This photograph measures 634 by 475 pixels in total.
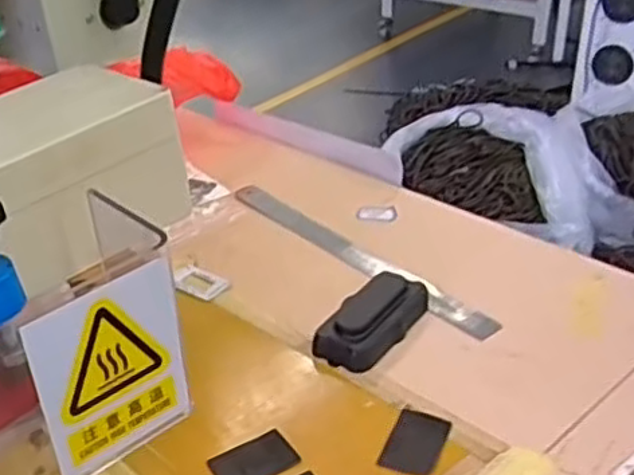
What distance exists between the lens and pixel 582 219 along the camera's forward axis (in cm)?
207.6

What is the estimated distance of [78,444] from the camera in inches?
14.89

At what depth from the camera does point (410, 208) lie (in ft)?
2.629

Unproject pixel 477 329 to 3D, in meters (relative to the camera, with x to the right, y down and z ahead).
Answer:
(0.124, 0.073, 0.647)

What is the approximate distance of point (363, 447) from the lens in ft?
1.764

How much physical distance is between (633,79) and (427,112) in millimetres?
564

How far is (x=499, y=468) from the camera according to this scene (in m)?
0.526

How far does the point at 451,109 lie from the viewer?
2.445 meters

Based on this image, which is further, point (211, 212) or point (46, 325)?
point (211, 212)

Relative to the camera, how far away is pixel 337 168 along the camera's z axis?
88.8cm

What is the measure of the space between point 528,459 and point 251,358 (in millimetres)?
213

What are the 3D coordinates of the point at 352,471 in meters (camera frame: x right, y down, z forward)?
(0.023, 0.153, 0.520)

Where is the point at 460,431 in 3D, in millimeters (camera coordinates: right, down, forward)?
(96, 132, 555)

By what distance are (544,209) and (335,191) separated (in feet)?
4.506

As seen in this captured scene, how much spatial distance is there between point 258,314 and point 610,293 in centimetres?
28.6

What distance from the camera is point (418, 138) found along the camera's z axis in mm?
2414

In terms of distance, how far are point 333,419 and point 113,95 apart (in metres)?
0.266

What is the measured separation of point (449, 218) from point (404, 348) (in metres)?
0.179

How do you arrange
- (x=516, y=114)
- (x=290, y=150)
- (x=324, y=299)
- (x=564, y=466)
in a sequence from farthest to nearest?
(x=516, y=114) > (x=290, y=150) > (x=324, y=299) > (x=564, y=466)

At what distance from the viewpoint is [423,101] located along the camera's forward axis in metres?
2.598

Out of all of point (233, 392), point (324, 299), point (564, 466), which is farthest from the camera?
point (324, 299)

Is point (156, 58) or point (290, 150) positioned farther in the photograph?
point (290, 150)

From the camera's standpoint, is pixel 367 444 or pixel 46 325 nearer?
pixel 46 325
